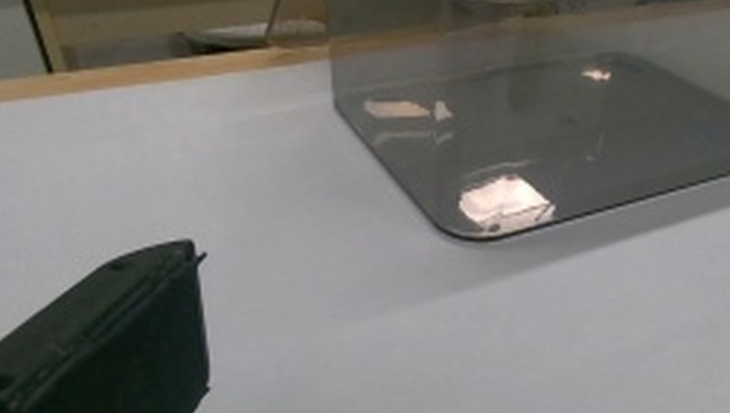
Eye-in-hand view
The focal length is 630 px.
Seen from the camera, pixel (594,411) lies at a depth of 0.181 metres.
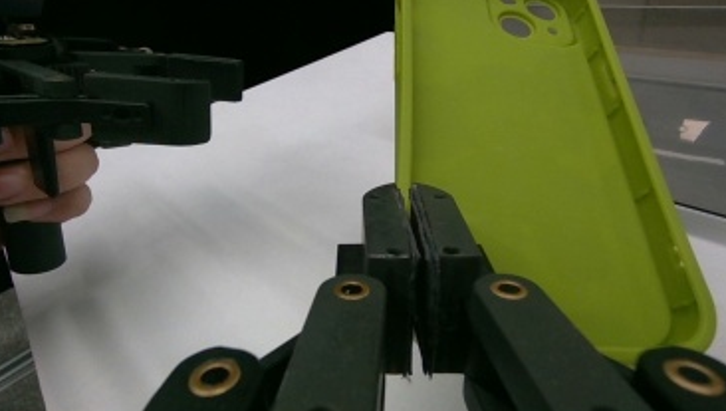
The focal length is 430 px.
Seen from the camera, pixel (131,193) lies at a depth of 0.342 metres.
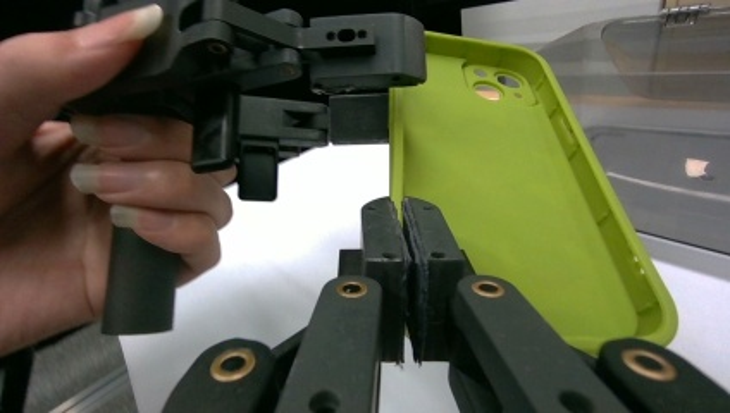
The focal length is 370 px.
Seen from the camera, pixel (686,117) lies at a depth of 0.185 metres.
